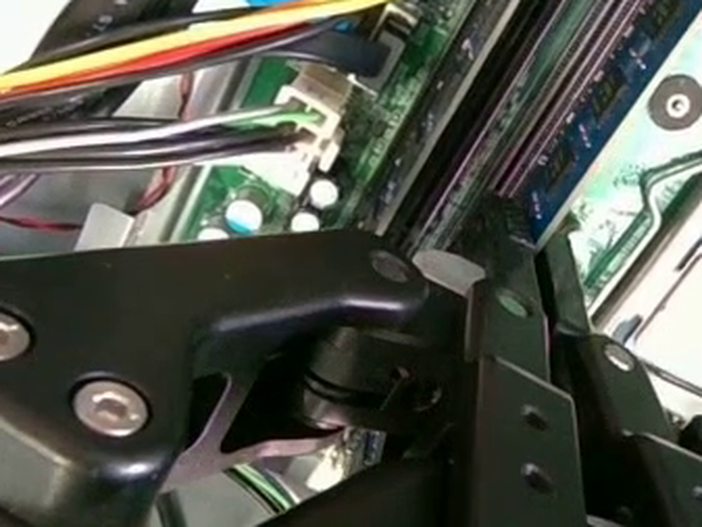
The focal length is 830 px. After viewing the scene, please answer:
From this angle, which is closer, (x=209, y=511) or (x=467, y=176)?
(x=467, y=176)

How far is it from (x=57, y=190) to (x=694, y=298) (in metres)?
0.155

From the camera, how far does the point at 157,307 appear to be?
0.091m

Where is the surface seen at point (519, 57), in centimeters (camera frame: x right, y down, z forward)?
(3.4, -4.1, 16.3)

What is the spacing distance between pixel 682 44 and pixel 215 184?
0.104 m

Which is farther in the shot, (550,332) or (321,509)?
(550,332)

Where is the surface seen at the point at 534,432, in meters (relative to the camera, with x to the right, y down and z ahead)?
(0.021, 0.019, 0.093)

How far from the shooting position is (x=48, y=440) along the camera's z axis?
0.232 ft

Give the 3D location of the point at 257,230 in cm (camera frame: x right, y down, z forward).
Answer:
(-2.0, -0.7, 18.7)

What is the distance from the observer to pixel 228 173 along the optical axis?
18.7 centimetres

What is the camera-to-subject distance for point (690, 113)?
0.558 ft

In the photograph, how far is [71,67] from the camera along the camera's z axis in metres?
0.126

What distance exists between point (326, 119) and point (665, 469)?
91mm

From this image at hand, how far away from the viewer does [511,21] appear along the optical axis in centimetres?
15.9

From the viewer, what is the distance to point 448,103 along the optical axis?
159 mm

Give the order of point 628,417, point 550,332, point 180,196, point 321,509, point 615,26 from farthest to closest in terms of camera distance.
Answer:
point 180,196 → point 615,26 → point 550,332 → point 628,417 → point 321,509

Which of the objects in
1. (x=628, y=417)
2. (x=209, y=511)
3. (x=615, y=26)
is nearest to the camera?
(x=628, y=417)

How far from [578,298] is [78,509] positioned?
9.8cm

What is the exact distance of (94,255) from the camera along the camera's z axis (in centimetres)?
9.4

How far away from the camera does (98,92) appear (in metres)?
0.132

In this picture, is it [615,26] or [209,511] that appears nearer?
[615,26]

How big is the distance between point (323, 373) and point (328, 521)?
0.036m
